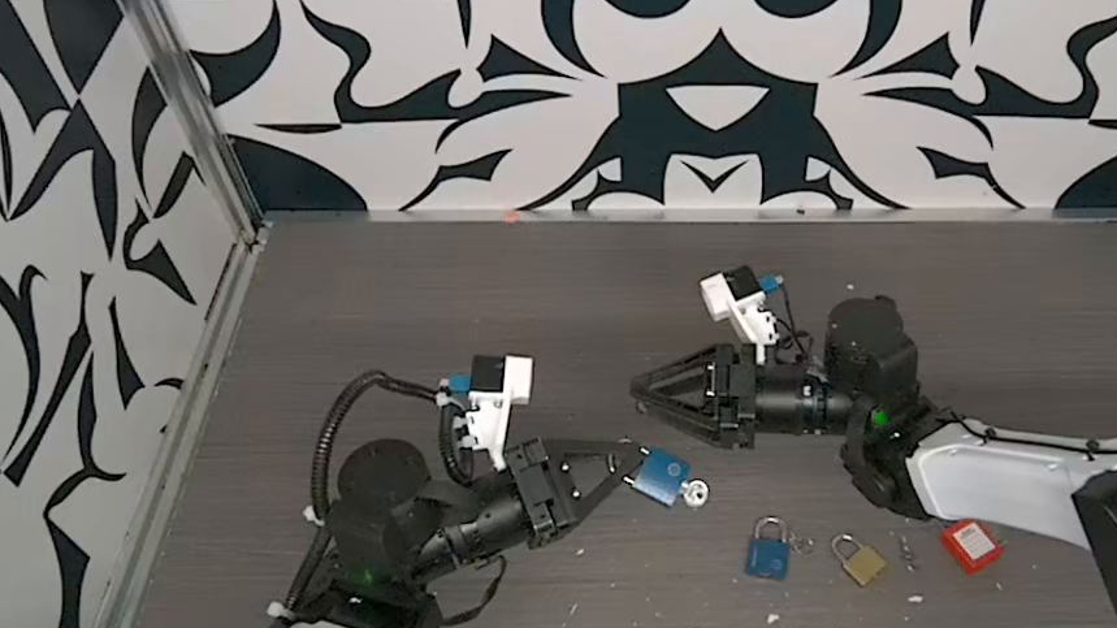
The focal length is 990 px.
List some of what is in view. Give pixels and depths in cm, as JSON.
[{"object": "brass padlock", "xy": [865, 563], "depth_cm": 94.7}]
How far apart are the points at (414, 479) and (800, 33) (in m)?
0.694
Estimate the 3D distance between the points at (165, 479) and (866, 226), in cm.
86.9
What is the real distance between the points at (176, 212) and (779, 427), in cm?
76.1
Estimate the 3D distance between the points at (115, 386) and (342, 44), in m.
0.434
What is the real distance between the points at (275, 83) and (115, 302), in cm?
30.1
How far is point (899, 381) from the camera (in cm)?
73.4
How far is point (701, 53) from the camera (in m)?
1.114
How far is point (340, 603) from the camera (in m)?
0.652
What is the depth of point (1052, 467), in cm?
59.9
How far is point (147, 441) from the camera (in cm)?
108.1
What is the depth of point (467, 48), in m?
1.094
